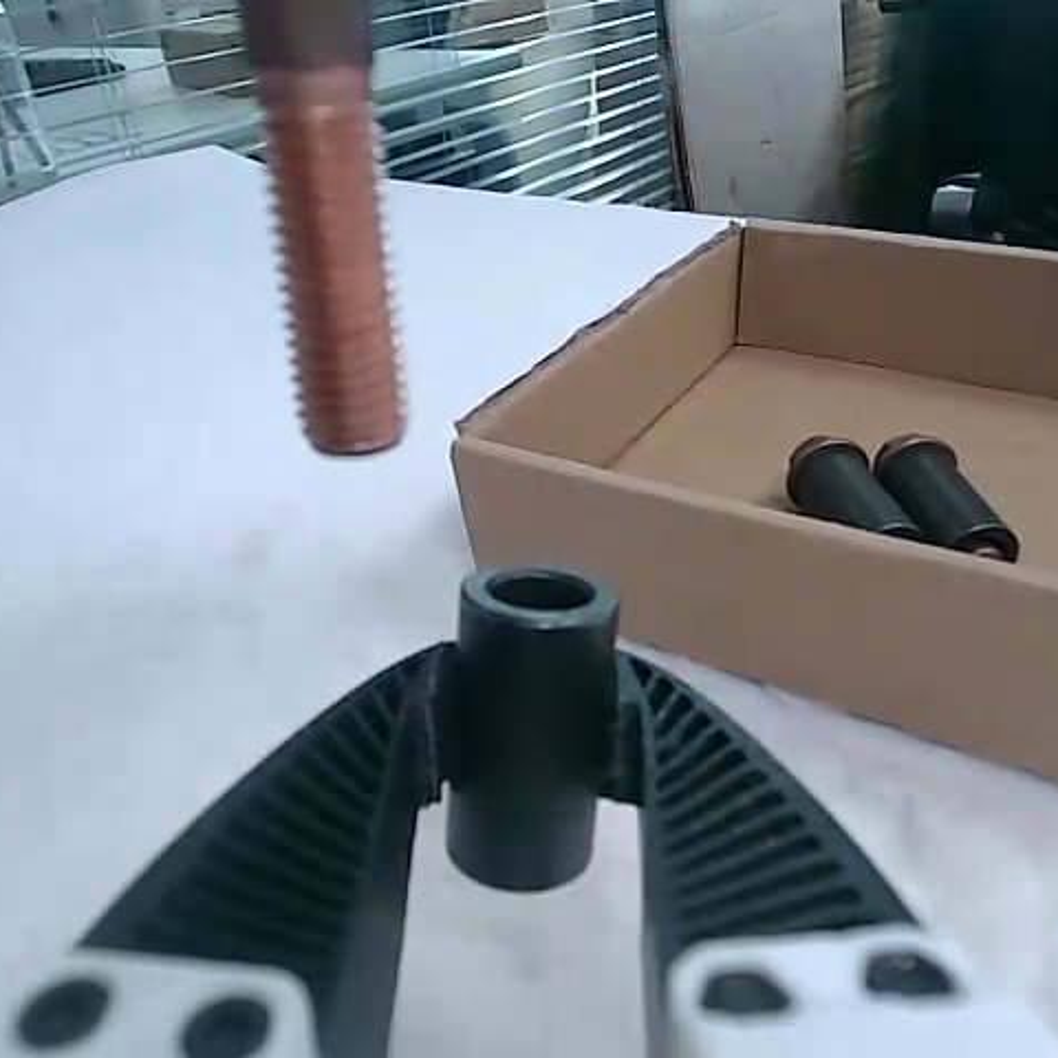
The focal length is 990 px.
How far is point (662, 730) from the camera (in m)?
0.111
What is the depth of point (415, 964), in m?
0.158
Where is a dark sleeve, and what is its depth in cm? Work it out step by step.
Pixel: (532, 715)
Edges: (527, 570), (547, 889)
Span in pixels = √((547 - 527)² + (889 - 570)²) = 320 px
Actual span ≈ 4.0 cm
Distance = focal length · actual span / span in pixels = 990 · 4.0 / 320 = 12.4 cm
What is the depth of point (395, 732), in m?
0.109
